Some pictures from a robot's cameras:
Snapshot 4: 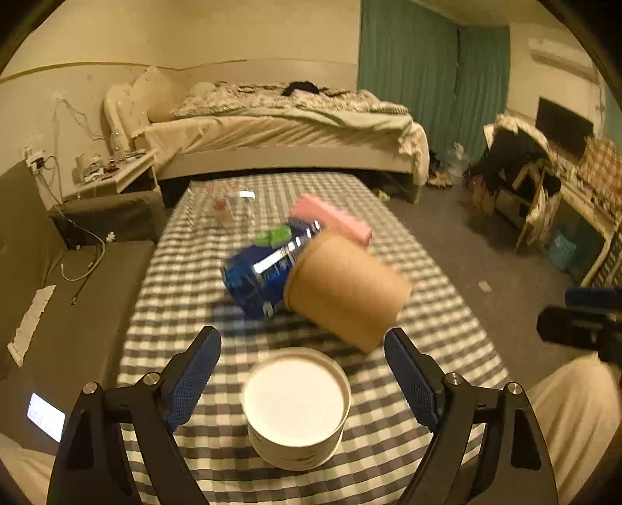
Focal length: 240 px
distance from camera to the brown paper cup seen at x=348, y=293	0.18 metres.
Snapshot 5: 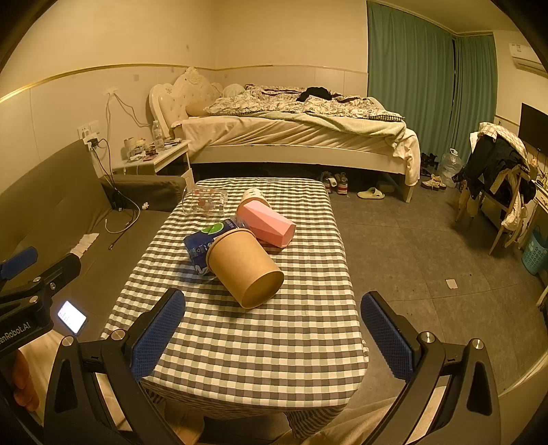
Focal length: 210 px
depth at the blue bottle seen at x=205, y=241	0.32 metres.
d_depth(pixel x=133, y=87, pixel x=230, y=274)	0.75 metres.
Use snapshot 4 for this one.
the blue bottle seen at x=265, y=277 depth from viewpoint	0.20 metres.
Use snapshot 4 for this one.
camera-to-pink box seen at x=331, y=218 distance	0.28 metres.
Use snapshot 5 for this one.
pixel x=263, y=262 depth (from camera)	0.27 metres.
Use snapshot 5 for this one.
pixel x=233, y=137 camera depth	1.44 metres.
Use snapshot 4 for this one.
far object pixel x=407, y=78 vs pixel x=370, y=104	Pixel x=407, y=78.
